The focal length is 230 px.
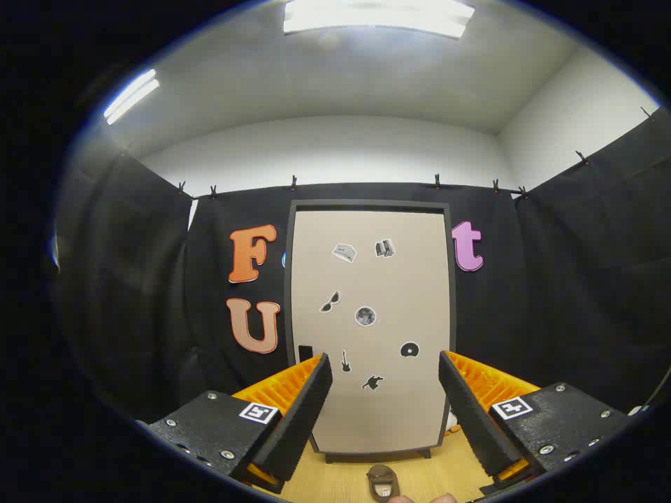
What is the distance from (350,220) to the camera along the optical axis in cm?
53.9

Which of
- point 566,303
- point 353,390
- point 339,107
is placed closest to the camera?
point 353,390

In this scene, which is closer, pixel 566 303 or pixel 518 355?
pixel 566 303

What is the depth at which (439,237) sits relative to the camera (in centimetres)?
49.5

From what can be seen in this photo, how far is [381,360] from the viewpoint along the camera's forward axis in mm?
448

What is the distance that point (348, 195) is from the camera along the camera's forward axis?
1.115m

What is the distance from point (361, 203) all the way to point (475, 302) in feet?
2.621

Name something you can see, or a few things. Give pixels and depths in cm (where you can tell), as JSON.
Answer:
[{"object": "shoe cabinet", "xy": [370, 294], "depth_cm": 49.0}, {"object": "small dark handle", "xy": [305, 353], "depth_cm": 47.2}, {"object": "brown shoe", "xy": [382, 483]}, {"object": "light wooden floor", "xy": [333, 478]}]

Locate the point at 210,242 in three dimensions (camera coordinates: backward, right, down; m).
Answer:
(-1.111, -0.683, -0.060)

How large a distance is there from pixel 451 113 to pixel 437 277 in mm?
1777

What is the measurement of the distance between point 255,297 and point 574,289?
147.8 centimetres

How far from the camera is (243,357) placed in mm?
934

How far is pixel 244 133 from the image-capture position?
1.555 m

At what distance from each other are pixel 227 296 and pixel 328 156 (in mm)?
1140

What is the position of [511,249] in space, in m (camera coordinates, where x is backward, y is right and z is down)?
(-0.938, 0.904, -0.025)

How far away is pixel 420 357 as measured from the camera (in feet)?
1.432

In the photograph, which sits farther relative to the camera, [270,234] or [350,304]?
[270,234]

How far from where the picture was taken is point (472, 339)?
2.790 feet
